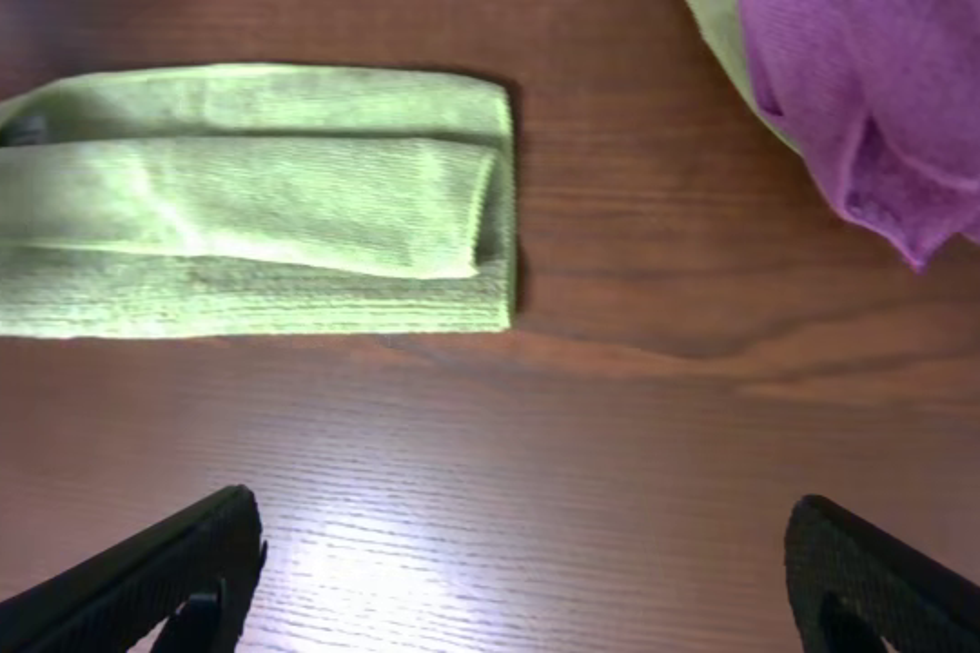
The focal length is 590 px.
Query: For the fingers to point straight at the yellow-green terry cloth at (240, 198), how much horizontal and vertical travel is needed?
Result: left 127 mm; up 13 mm
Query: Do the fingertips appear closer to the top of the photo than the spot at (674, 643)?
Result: yes
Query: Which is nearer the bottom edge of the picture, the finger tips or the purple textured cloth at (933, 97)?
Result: the finger tips
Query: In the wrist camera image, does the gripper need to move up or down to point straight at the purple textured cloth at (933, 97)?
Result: up
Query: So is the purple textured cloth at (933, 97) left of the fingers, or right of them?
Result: right
